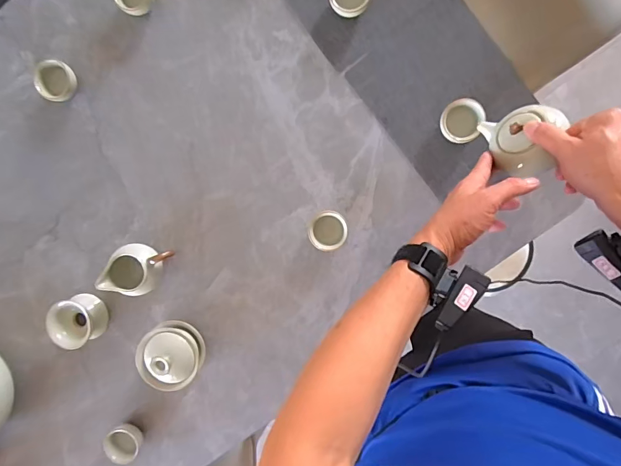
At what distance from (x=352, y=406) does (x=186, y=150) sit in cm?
46.5

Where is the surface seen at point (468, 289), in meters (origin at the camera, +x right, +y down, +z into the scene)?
(0.162, 0.057, 0.407)

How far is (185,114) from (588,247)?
560mm

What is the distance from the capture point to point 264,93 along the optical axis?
0.617 meters

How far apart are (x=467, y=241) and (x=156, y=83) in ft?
1.678

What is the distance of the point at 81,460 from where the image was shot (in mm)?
670

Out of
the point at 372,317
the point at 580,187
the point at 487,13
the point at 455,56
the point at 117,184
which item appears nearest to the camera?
the point at 372,317

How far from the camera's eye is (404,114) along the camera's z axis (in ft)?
1.953

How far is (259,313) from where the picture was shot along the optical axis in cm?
64.3

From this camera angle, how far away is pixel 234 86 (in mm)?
616

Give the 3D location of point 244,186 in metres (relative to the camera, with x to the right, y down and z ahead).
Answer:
(-0.105, -0.074, 0.633)

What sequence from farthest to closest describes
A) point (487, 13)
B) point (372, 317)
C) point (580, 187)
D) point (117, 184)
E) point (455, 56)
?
point (487, 13) → point (117, 184) → point (455, 56) → point (580, 187) → point (372, 317)

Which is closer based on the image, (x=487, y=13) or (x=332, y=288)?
(x=332, y=288)

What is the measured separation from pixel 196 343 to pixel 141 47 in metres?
0.470

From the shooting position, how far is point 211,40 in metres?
0.615

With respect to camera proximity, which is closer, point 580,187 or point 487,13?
point 580,187

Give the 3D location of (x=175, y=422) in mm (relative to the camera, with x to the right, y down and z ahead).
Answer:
(-225, 316, 664)

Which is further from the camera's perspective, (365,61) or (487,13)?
(487,13)

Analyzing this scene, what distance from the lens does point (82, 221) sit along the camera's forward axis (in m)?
0.655

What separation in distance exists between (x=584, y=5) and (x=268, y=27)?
0.488 metres

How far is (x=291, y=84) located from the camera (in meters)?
0.610

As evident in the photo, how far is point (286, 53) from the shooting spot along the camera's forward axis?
0.603m

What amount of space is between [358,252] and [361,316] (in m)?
0.263
